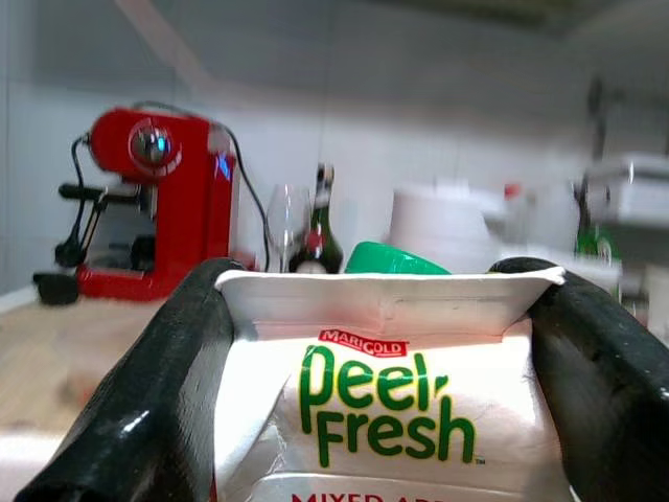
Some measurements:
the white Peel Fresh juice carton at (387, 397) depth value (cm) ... 7.2
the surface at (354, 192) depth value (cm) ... 87.7
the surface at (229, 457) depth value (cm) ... 7.1
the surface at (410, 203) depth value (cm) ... 67.6
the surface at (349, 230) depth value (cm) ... 88.2
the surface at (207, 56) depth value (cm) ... 83.0
